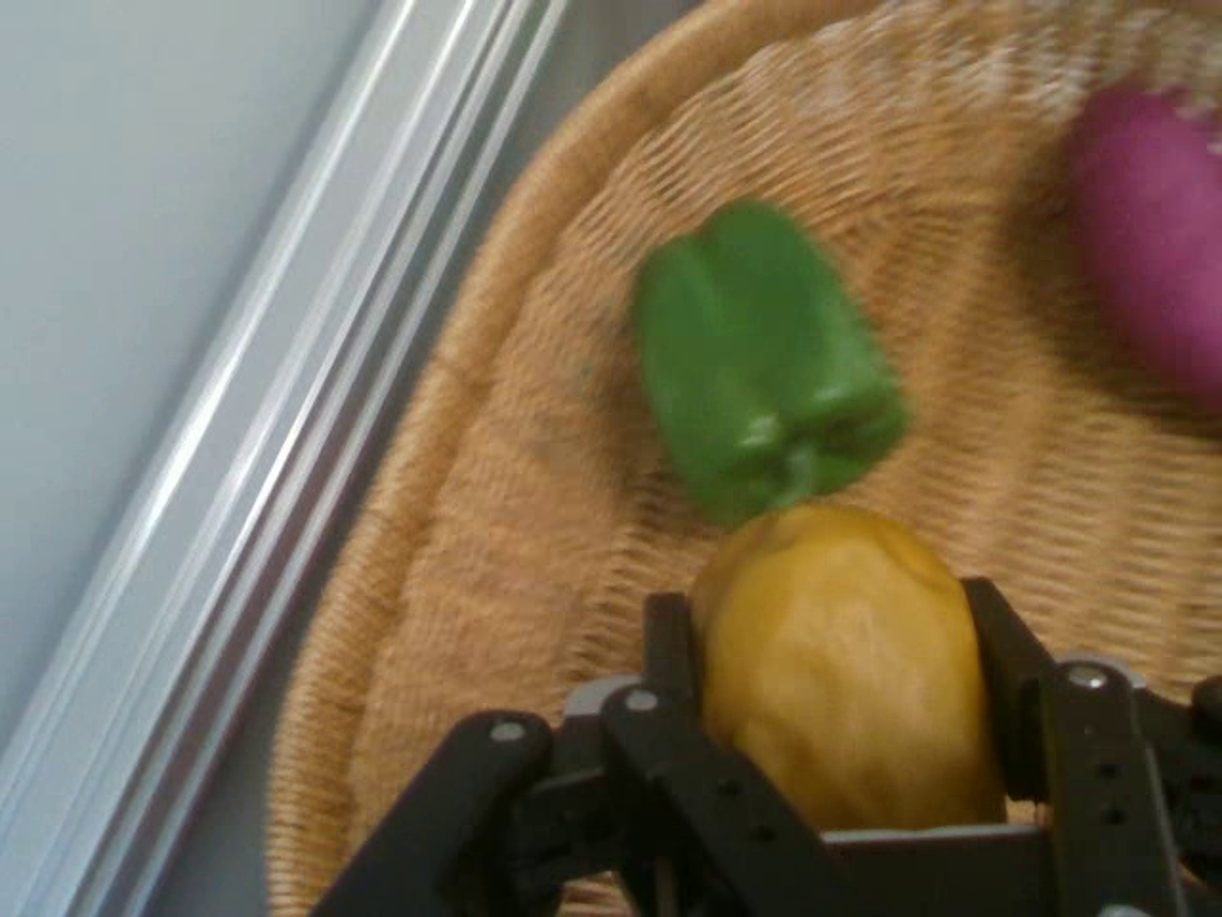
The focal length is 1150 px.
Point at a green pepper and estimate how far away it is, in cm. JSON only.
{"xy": [774, 396], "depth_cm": 29.8}
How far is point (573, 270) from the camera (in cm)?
34.7
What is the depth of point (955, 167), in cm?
35.8
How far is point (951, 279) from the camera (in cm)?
35.5
